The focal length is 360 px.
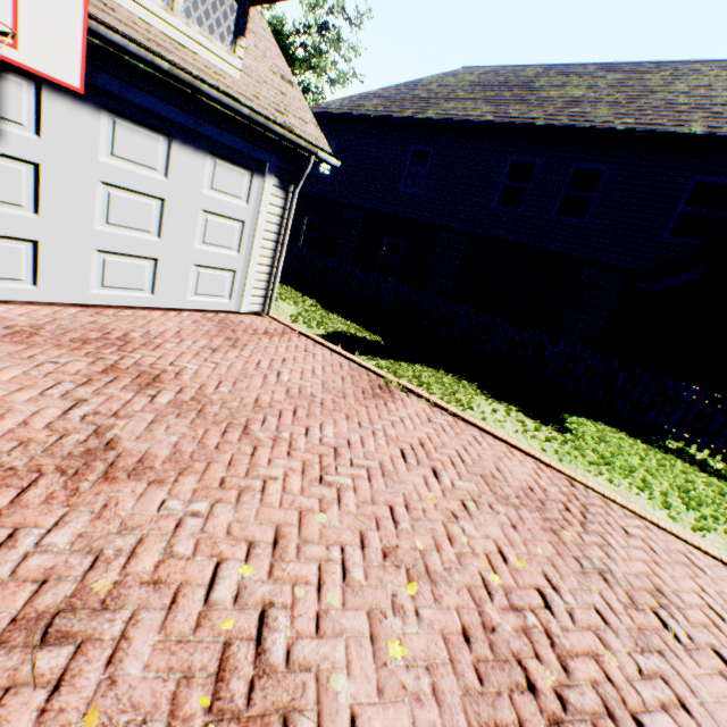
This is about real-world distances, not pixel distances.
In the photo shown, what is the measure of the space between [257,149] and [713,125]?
38.1 ft

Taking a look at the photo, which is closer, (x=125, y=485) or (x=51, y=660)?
(x=51, y=660)

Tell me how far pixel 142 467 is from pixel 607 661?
3.69m

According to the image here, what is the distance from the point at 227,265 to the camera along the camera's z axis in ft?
22.7

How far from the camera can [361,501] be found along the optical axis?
3.30 m

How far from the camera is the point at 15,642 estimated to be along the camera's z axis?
65.7 inches

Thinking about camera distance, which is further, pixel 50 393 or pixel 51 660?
pixel 50 393

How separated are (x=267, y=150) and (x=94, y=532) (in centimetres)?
652

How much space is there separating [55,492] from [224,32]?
726 centimetres

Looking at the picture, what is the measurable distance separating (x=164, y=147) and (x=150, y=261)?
1708 millimetres

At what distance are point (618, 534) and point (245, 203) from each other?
295 inches

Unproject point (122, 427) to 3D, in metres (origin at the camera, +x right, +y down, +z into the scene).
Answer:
(-2.16, 0.57, 3.25)

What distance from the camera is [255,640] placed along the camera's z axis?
198 cm

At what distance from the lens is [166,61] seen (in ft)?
15.7

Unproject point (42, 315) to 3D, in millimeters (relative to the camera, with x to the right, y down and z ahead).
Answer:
(-4266, -642, 4832)

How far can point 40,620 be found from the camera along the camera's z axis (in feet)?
5.82

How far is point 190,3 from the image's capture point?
8.71 m

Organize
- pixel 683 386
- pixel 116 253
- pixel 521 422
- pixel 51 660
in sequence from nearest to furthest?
pixel 51 660
pixel 116 253
pixel 521 422
pixel 683 386

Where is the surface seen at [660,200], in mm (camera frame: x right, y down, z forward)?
(8165, -4481, 9992)

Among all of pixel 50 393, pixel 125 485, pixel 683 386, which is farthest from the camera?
pixel 683 386

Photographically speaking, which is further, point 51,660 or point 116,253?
point 116,253

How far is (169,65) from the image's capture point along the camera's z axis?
484 centimetres

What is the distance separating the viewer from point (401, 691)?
1964 millimetres
